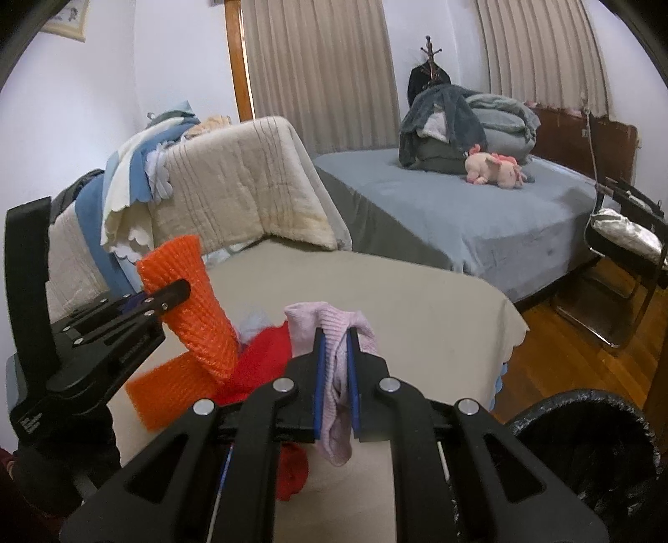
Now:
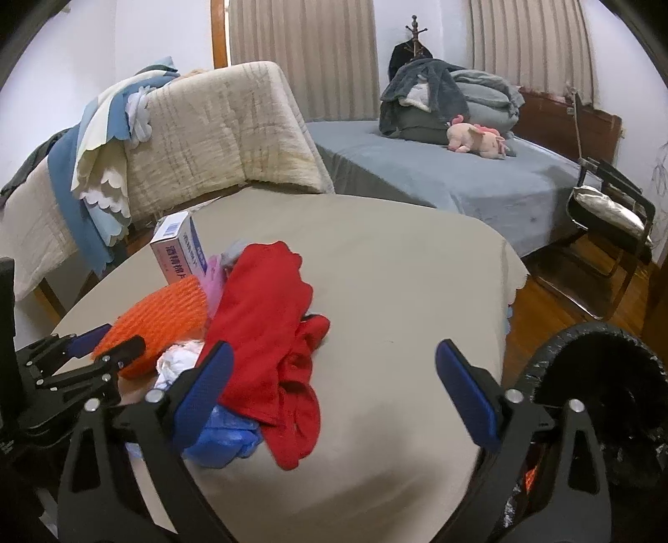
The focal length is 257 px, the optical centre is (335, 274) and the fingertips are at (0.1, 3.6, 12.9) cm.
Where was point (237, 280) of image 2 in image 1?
[251, 362]
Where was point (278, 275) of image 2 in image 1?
[284, 364]
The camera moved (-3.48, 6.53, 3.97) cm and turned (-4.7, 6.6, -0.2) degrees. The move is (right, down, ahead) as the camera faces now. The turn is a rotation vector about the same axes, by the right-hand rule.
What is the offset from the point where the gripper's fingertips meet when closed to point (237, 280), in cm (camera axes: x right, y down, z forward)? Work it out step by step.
In image 1: (251, 362)
Lens distortion: too large to triangulate
Depth ≈ 18.2 cm
Right of the camera ≈ -7.3 cm
Down from the camera ≈ 0.4 cm
From the fingertips = (right, down, depth) - fingertips = (-7.3, 0.4, 18.2) - (0.1, 3.6, 12.9) = (-7.4, -3.2, 5.3) cm
Would the fingertips close on that exact spot? no
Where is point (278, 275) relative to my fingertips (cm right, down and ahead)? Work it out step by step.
In image 1: (284, 364)
Lens distortion: too large to triangulate
Depth ≈ 18.9 cm
Right of the camera = (x - centre x) × depth / focal length = (278 - 335) × 18.9 / 257 = -4.2 cm
Down from the camera = (y - centre y) × depth / focal length = (275 - 274) × 18.9 / 257 = 0.1 cm
From the fingertips = (right, down, depth) - fingertips = (-4.2, 0.1, 18.9) - (0.1, 3.6, 12.9) = (-4.3, -3.5, 6.0) cm
Would the fingertips close on that exact spot? no
